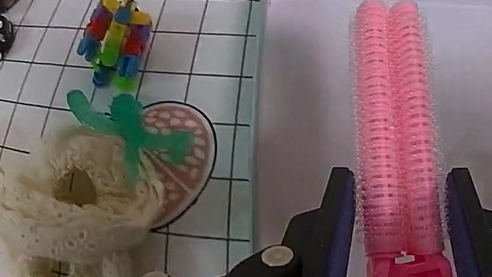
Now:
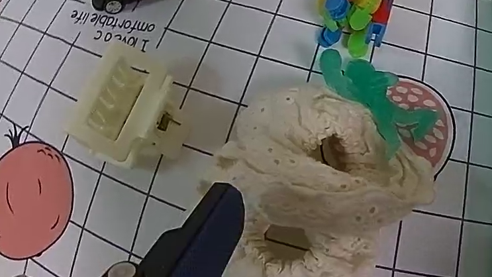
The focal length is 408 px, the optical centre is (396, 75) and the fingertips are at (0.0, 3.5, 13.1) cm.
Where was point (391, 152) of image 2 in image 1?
[135, 178]
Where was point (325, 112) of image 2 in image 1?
[69, 150]
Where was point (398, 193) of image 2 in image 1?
[120, 217]
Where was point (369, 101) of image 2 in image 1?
[125, 133]
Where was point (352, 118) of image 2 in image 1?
[95, 151]
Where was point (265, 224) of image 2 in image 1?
[29, 256]
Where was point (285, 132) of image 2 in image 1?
[32, 173]
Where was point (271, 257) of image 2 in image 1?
out of view
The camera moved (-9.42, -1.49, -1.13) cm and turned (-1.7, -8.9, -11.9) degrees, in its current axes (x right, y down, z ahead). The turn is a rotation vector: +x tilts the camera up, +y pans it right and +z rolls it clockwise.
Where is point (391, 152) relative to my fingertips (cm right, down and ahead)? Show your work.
Match in image 1: (135, 178)
Lens distortion: too large to triangulate
Estimated depth ≈ 17.4 cm
Right of the camera = (x - centre x) * depth / focal length = (391 - 396) * 17.4 / 408 = -0.2 cm
Down from the camera = (y - centre y) * depth / focal length = (152 - 75) * 17.4 / 408 = 3.3 cm
From the fingertips = (right, down, depth) - fingertips = (-0.2, 3.3, 17.4) - (0.0, 3.5, 13.1) = (-0.2, -0.2, 4.3) cm
Would the fingertips close on that exact spot? no
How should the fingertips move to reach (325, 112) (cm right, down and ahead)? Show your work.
Match in image 1: (69, 150)
Lens distortion: too large to triangulate
Estimated depth ≈ 16.5 cm
Right of the camera = (x - centre x) * depth / focal length = (325 - 396) * 16.5 / 408 = -2.9 cm
Down from the camera = (y - centre y) * depth / focal length = (112 - 75) * 16.5 / 408 = 1.5 cm
From the fingertips = (right, down, depth) - fingertips = (-2.9, 1.5, 16.5) - (0.0, 3.5, 13.1) = (-2.9, -2.0, 3.4) cm
Would the fingertips close on that exact spot? no
